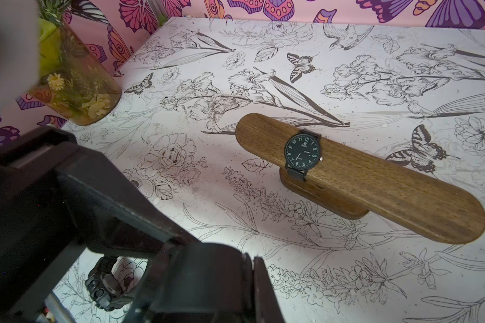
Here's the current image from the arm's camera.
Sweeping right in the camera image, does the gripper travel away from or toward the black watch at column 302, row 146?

toward

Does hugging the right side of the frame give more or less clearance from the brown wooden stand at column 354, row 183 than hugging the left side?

less

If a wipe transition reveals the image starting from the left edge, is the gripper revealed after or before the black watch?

before

